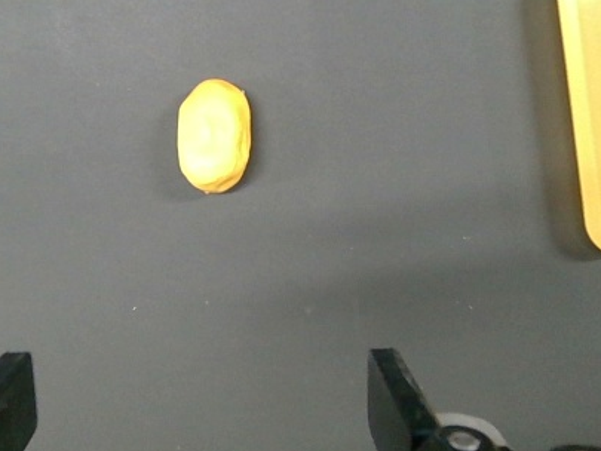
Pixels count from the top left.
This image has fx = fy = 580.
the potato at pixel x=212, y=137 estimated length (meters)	0.094
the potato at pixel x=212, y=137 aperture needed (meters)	0.062
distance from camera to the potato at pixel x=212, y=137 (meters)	0.459
